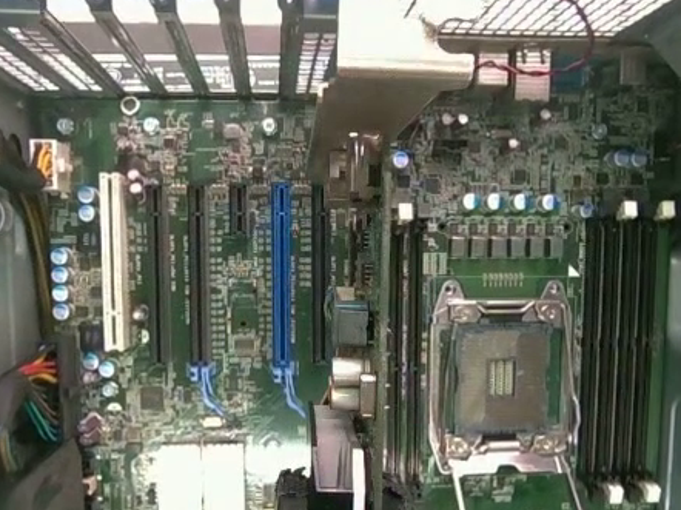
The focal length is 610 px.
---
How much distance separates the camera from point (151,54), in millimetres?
243 mm
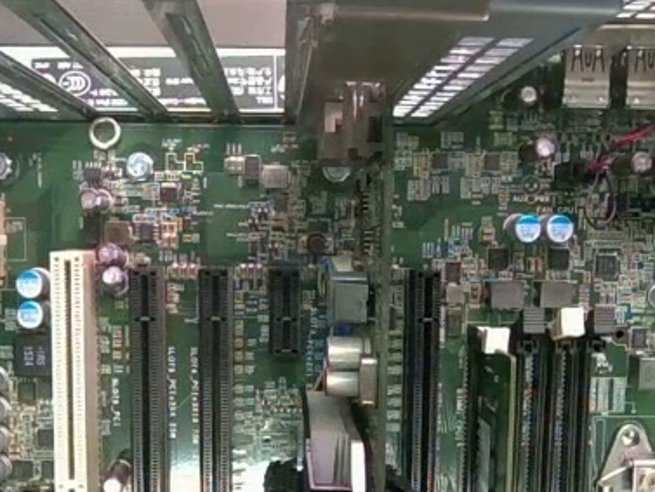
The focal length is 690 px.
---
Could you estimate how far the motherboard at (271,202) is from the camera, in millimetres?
206 mm
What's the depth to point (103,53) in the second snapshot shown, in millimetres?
129 mm
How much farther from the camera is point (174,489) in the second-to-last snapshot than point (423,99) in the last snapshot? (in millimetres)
130 mm
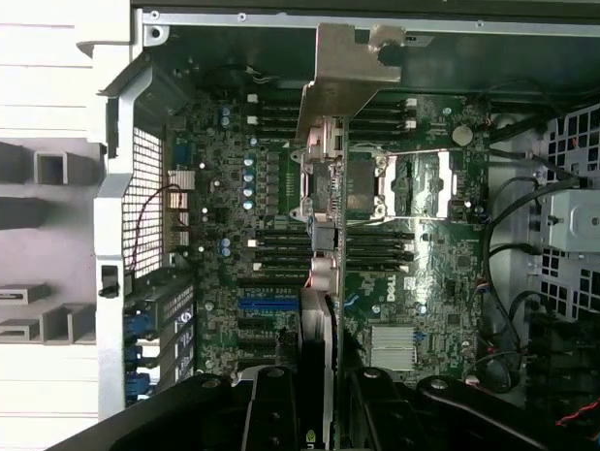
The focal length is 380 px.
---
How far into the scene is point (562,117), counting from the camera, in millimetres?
363 mm
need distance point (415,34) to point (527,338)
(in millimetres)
297 mm
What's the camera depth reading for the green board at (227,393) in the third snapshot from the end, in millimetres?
307 mm
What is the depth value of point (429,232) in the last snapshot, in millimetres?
377 mm
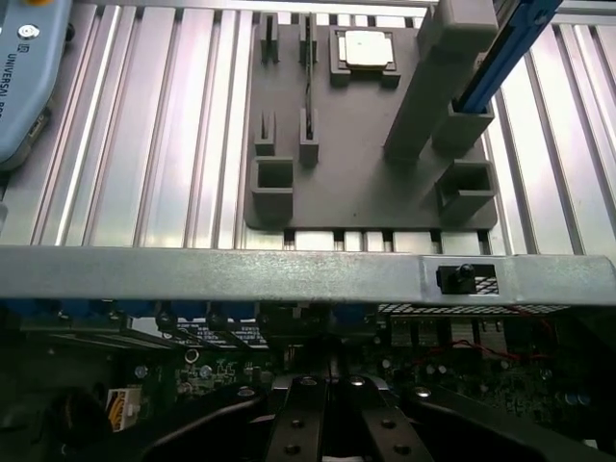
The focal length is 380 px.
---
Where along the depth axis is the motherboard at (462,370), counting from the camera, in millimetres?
252 mm
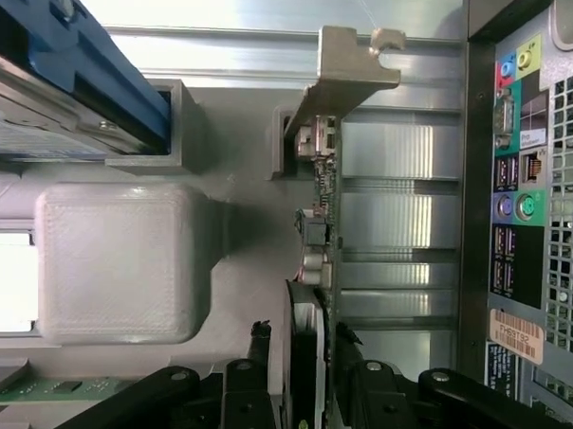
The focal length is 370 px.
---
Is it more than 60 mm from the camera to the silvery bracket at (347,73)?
yes
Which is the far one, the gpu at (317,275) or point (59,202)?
the gpu at (317,275)
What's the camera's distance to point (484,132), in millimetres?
199 mm
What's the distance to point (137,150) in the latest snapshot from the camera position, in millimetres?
157 mm
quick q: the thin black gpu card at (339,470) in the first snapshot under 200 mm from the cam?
yes
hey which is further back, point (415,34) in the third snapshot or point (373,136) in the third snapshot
point (373,136) in the third snapshot
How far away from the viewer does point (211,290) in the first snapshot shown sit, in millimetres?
306 mm
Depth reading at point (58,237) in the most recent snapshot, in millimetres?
62 mm
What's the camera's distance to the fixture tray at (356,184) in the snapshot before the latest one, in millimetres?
322 mm
